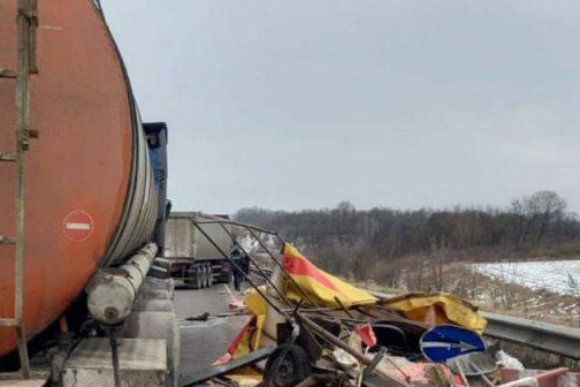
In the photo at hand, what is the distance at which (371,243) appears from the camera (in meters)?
61.6

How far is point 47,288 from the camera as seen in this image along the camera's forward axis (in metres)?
3.32

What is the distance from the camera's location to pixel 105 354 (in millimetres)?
3476

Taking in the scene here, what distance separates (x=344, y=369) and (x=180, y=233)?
2201 cm

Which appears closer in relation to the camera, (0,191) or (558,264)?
(0,191)

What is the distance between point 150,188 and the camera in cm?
650

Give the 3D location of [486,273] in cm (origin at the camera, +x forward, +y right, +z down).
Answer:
(3423, 883, 365)

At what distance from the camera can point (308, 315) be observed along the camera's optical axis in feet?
27.5

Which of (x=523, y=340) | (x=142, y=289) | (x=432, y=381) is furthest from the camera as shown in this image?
(x=523, y=340)

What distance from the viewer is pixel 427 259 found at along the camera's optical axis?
37.9 m

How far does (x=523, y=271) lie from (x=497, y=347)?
32.7 meters

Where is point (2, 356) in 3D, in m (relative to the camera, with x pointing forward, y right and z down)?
(3.33, -1.31, 0.74)

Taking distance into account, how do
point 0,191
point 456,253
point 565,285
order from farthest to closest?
point 456,253
point 565,285
point 0,191

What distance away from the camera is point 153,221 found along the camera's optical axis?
26.6 feet

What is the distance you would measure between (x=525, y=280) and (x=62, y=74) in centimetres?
3202

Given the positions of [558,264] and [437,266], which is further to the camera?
[558,264]

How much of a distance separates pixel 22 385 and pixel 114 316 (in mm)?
481

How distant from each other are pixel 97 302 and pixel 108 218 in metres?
0.40

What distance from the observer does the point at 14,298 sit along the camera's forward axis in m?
3.20

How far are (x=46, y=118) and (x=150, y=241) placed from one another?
5.02 metres

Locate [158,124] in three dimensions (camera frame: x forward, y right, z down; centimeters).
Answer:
(1146, -199, -101)

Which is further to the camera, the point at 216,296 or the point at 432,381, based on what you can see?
the point at 216,296

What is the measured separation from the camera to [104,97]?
3.50 meters
